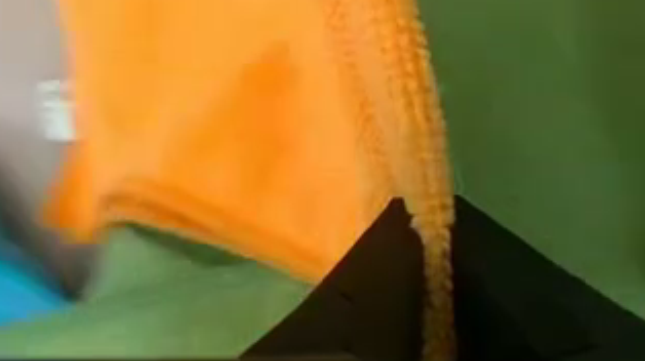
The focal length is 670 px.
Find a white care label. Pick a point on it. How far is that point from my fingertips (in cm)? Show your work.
Where the fingertips would meet: pixel (423, 227), depth ≈ 11.0 cm
White care label: pixel (56, 117), depth ≈ 23.9 cm
Ahead = object depth - fingertip depth = 23.9 - 11.0 = 12.9 cm
Right of the fingertips ≈ -12.0 cm
Down from the fingertips ≈ -1.7 cm
Total distance = √(ahead² + right² + down²) = √(12.9² + (-12.0)² + (-1.7)²) = 17.7 cm
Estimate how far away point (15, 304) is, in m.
0.22
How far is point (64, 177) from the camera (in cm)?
23.4
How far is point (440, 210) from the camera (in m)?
0.10
